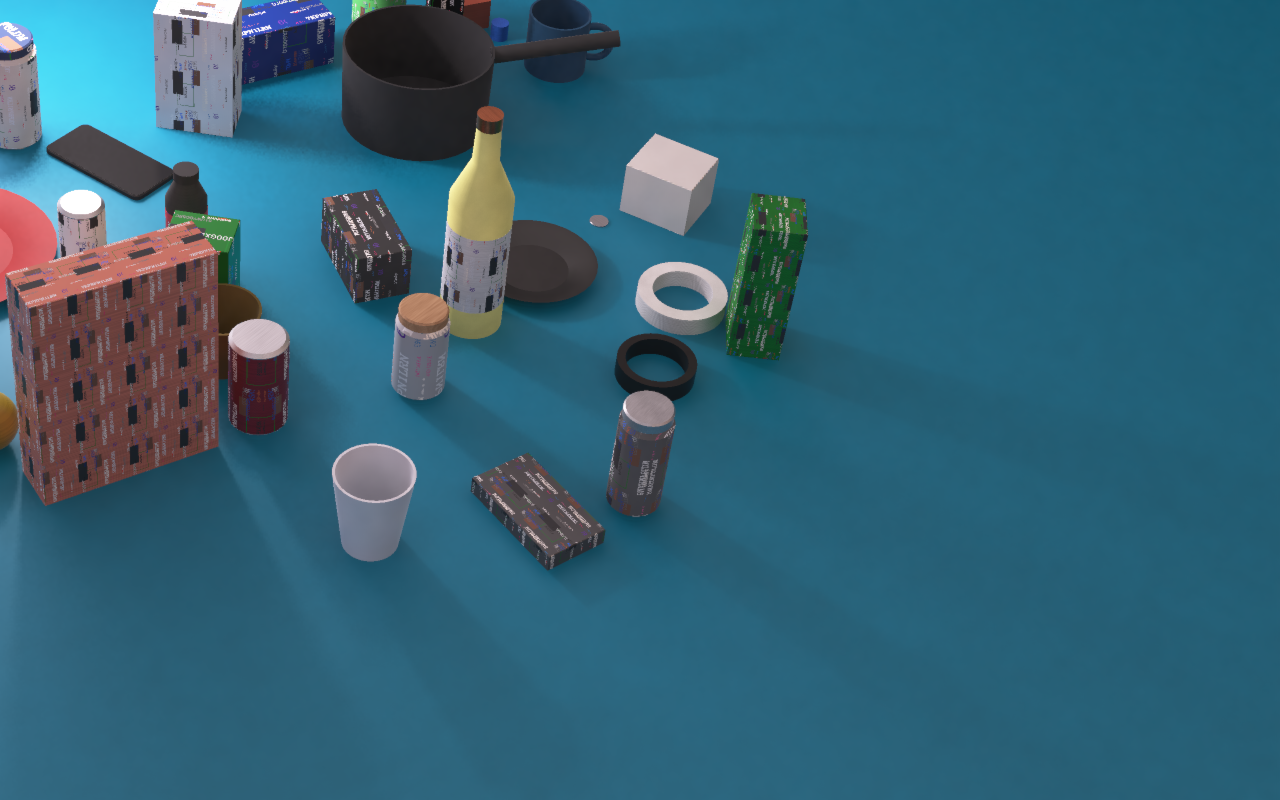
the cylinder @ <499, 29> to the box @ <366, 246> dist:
0.60 m
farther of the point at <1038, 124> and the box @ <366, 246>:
the point at <1038, 124>
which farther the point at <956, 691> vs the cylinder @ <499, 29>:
the cylinder @ <499, 29>
